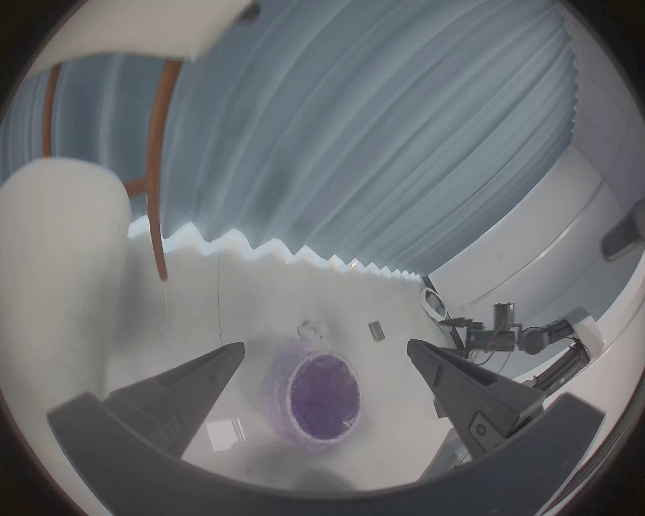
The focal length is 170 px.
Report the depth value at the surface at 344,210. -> 83.6cm.
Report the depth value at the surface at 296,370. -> 35.7cm.
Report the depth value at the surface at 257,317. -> 62.0cm.
